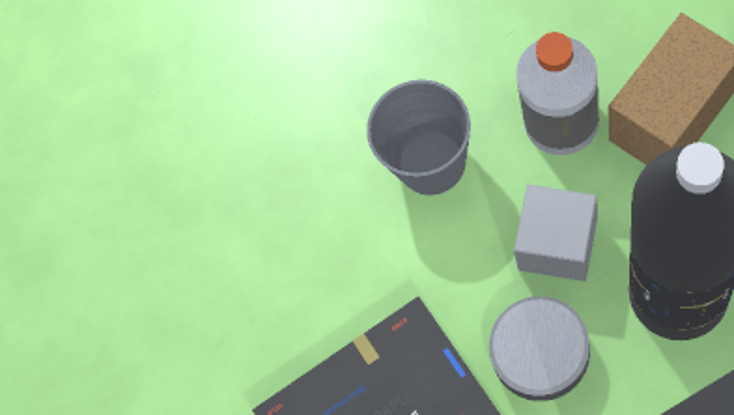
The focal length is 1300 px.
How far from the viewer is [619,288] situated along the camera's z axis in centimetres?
112.2

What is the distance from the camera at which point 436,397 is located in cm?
109.1

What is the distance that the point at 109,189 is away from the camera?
1.241 meters

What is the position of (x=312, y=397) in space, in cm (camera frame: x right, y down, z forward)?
(-4.4, 15.9, 111.0)

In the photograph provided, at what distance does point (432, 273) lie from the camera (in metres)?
1.157

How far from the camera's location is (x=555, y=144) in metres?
1.150

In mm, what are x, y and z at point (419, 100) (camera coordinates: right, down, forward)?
(46, -95, 1150)

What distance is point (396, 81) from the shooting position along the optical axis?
1226mm

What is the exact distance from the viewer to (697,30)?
3.611ft

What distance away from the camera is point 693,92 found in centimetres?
108.3

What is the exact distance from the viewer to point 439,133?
3.923 feet
